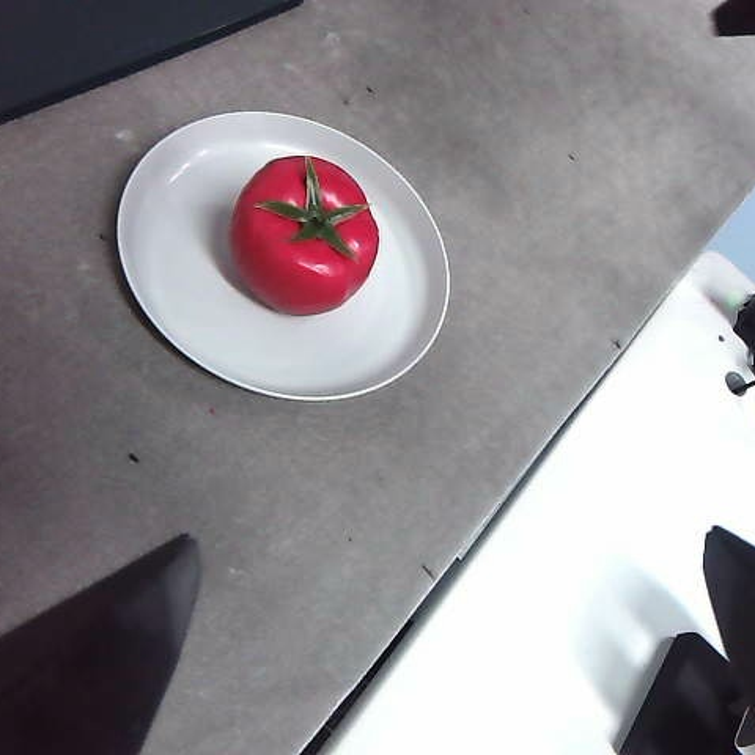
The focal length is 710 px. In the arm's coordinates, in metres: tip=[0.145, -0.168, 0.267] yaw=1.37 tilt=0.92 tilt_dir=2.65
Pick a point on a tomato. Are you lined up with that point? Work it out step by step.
Tomato: at (304, 235)
Spot straight below the gripper: (262, 693)
Gap right in the picture ≈ -0.016 m (as if seen from straight overhead; perspective puts the point's pixel right of the landing spot)
Gap up in the picture ≈ 0.202 m
Picture right, in the arm's axes = (cos(yaw), sin(yaw)) = (cos(1.37), sin(1.37)) = (0.199, 0.980)
Picture up, in the arm's axes = (-sin(yaw), cos(yaw)) = (-0.980, 0.199)
Move = gap right × picture right + gap up × picture up = -0.016 × (0.199, 0.980) + 0.202 × (-0.980, 0.199) = (-0.201, 0.025) m
Target = tip + move = (0.145, -0.168) + (-0.201, 0.025) = (-0.056, -0.143) m
Length of the move = √((-0.201)² + 0.025²) = 0.203 m
Lined up (within 0.02 m)? 0.203 ≥ 0.02, so no
